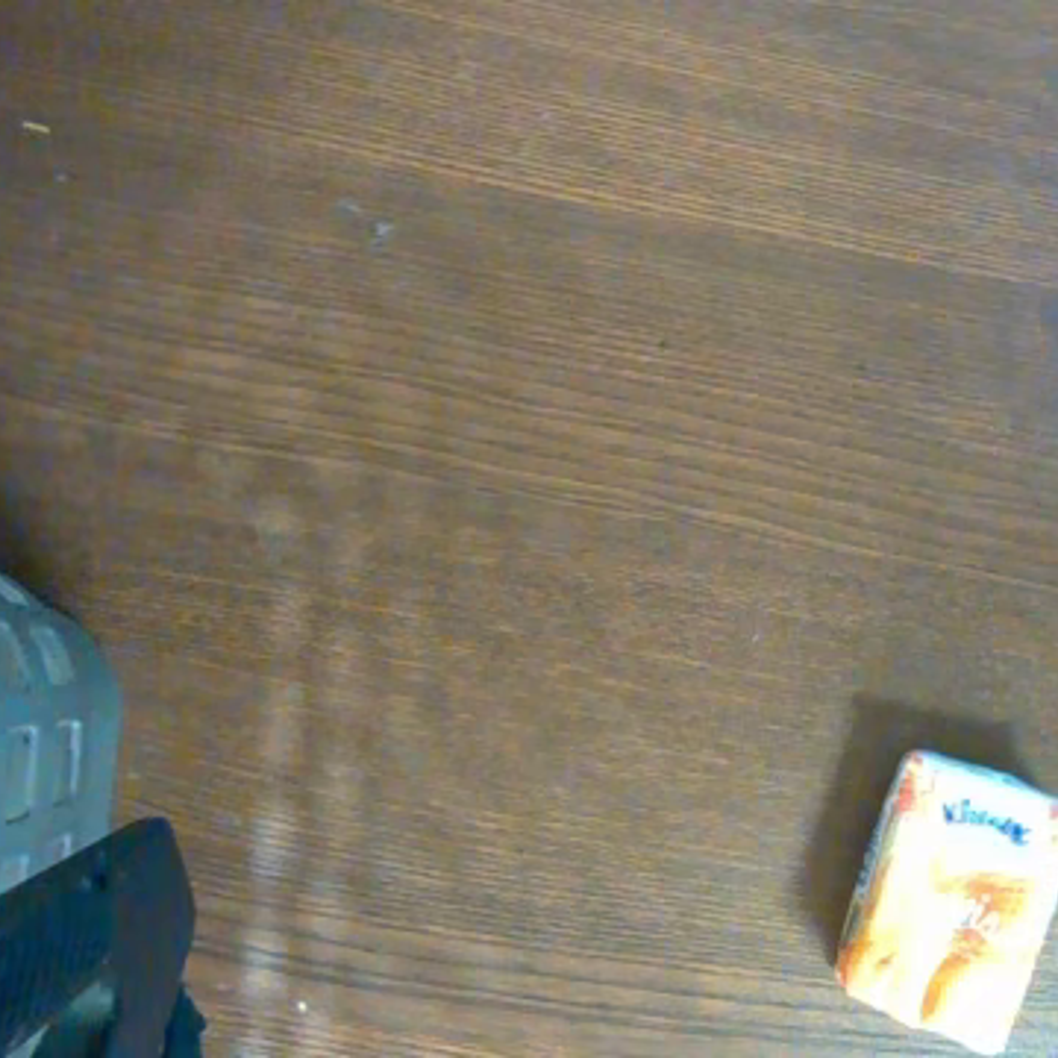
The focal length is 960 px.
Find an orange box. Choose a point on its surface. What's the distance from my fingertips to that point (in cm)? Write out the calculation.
Where the fingertips would meet: at (657, 869), depth ≈ 9.5 cm
Orange box: at (974, 839), depth ≈ 28.7 cm
Forward = object depth - fingertip depth = 28.7 - 9.5 = 19.2 cm
Right of the fingertips ≈ 9.4 cm
Down from the fingertips ≈ 5.9 cm
Total distance = sqrt(forward^2 + right^2 + down^2) = sqrt(19.2^2 + 9.4^2 + 5.9^2) = 22.2 cm
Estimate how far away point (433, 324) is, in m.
0.328
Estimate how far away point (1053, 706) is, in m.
0.318
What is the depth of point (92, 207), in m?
0.330
